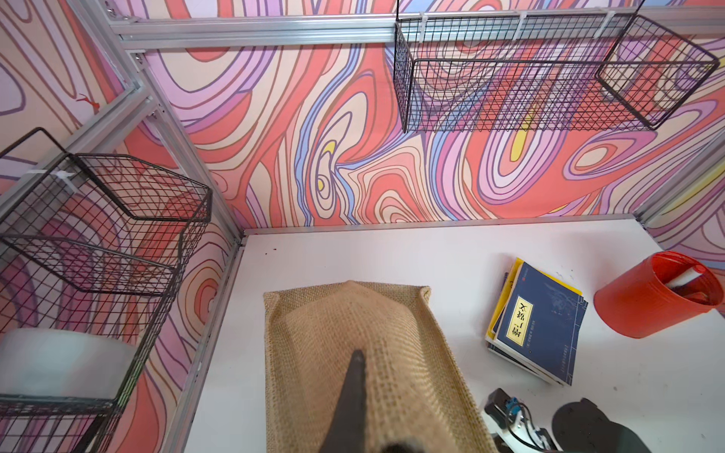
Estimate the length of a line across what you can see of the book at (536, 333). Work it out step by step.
Real size ≈ 19.9 cm
Opposite edges: (519, 366), (563, 283)
Size in the image = √((563 - 519)² + (366 - 283)²) = 94 px
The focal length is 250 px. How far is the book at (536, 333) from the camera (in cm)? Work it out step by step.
Distance = focal length · real size / size in the image = 250 · 19.9 / 94 = 52.9 cm
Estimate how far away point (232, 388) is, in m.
0.49
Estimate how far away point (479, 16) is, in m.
0.41
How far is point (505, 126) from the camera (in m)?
0.56
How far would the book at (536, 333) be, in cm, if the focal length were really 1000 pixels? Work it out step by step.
Distance = focal length · real size / size in the image = 1000 · 19.9 / 94 = 211.7 cm
